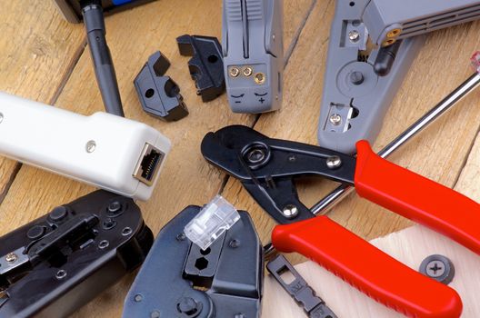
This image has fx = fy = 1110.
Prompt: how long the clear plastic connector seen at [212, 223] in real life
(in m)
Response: Looks like 0.021 m.

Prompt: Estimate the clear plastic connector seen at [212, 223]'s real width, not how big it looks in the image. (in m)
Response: I'd say 0.012 m.

